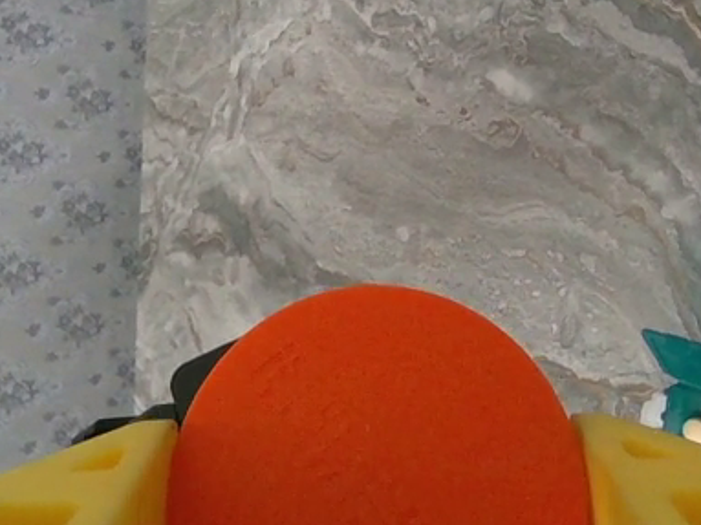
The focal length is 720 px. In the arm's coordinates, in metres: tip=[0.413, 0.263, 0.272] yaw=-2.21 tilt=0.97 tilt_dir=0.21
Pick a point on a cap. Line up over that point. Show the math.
Cap: at (374, 441)
Going straight down, the gripper lands at: (373, 455)
Offset right in the picture ≈ 0.009 m
Offset up in the picture ≈ 0.004 m
Picture right, in the arm's axes = (cos(yaw), sin(yaw)) = (cos(-2.21), sin(-2.21)) = (-0.597, -0.803)
Picture up, in the arm's axes = (-sin(yaw), cos(yaw)) = (0.803, -0.597)
Move = offset right * picture right + offset up * picture up = 0.009 * (-0.597, -0.803) + 0.004 * (0.803, -0.597) = (-0.002, -0.010) m
New position = tip + move = (0.413, 0.263) + (-0.002, -0.010) = (0.411, 0.253) m
Length of the move = sqrt((-0.002)^2 + (-0.010)^2) = 0.010 m
Already lined up (within 0.02 m)? 0.010 < 0.02, so yes
